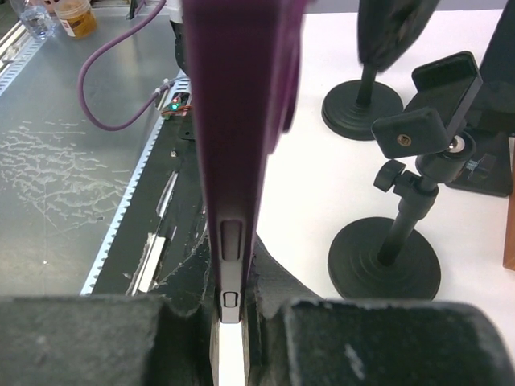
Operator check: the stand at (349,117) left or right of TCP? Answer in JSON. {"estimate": "right"}
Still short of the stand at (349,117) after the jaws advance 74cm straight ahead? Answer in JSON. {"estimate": false}
